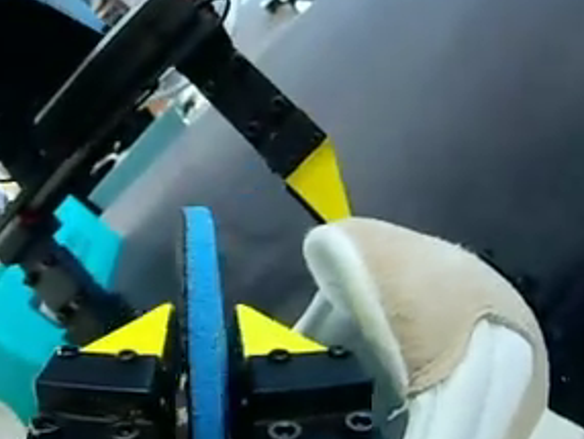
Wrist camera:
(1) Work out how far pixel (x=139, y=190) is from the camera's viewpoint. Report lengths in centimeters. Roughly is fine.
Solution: 86
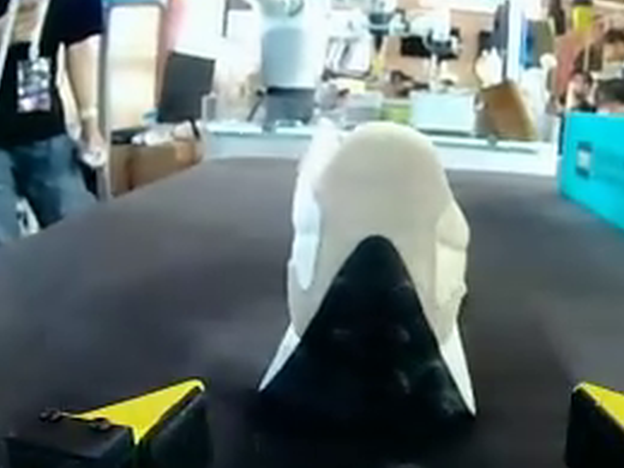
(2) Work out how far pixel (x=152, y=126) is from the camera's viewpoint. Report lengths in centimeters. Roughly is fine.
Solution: 222
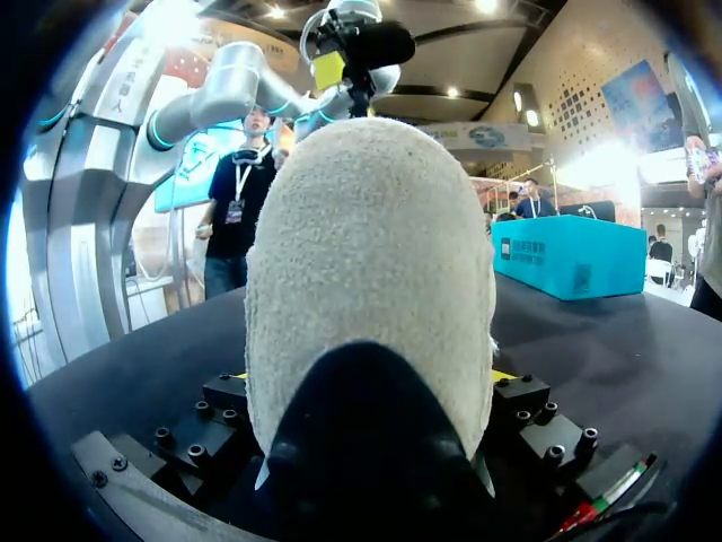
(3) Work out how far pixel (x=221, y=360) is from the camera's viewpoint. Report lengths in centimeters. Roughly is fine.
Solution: 17
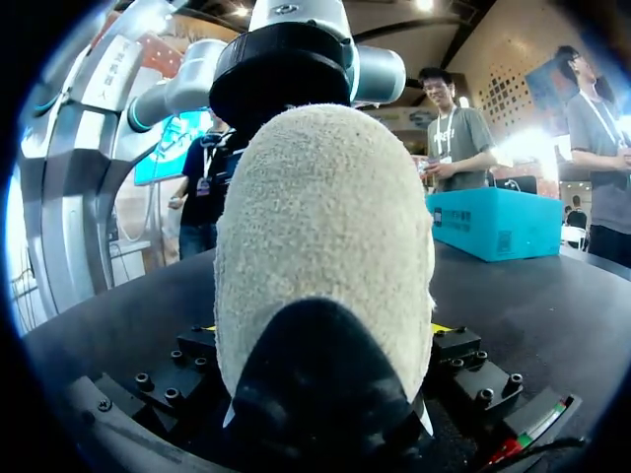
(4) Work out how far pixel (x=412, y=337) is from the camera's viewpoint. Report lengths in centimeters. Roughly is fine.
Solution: 5
